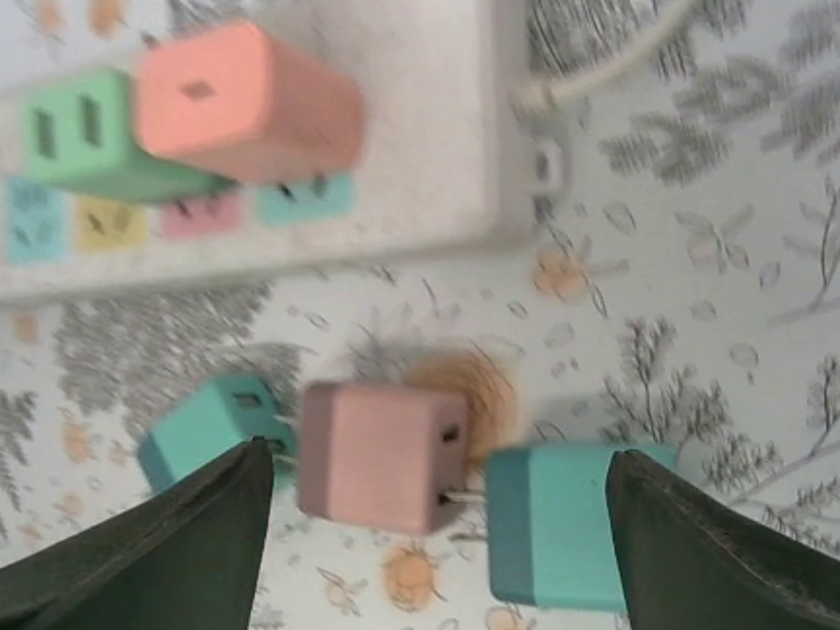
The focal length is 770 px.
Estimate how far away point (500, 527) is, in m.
0.198
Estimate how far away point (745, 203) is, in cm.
19.5
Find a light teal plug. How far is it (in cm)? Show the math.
Pixel: (209, 432)
Edge pixels: (139, 447), (279, 411)
Size in pixels = √((279 - 139)² + (447 - 411)²) = 145 px
True size ≈ 4.9 cm
Distance from the camera = focal length · true size / size in pixels = 770 · 4.9 / 145 = 26.0 cm
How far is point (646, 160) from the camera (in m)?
0.206
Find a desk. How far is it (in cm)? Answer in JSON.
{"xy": [833, 195], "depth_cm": 18.5}
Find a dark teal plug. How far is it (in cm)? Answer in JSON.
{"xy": [560, 527], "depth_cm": 19.0}
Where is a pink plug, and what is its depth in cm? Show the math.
Pixel: (385, 455)
Edge pixels: (298, 451), (470, 465)
Size in pixels = √((470 - 298)² + (465 - 451)²) = 173 px
True size ≈ 5.2 cm
Distance from the camera = focal length · true size / size in pixels = 770 · 5.2 / 173 = 23.1 cm
